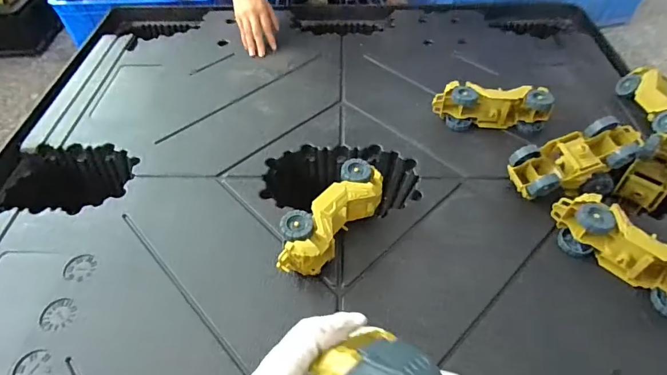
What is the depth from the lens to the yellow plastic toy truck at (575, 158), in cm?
55.9
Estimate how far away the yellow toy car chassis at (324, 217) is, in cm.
51.6
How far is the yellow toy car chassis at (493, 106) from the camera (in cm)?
65.7
